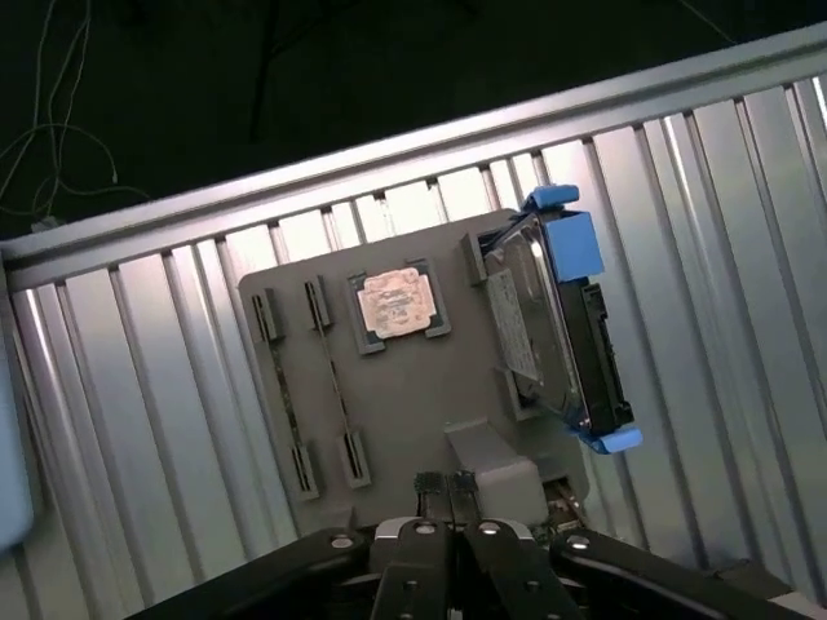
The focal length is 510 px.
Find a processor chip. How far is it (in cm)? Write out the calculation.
Location: (397, 304)
Edges: (362, 311), (431, 294)
Size in pixels = √((431 − 362)² + (311 − 294)²) = 71 px
Actual size ≈ 4.8 cm
Depth = focal length × actual size ÷ size in pixels = 510 × 4.8 ÷ 71 = 34.5 cm
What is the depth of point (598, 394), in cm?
21.6
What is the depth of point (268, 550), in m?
0.363
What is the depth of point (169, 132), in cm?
120.0
